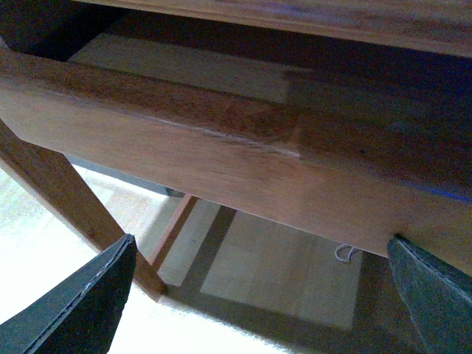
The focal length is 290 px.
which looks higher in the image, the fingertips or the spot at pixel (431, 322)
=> the fingertips
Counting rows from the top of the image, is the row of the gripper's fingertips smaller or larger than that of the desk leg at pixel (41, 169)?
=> larger
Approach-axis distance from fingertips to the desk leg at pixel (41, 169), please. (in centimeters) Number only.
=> 19.3
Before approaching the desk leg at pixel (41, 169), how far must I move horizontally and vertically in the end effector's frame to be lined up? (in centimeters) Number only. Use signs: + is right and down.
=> [-21.2, 7.4]
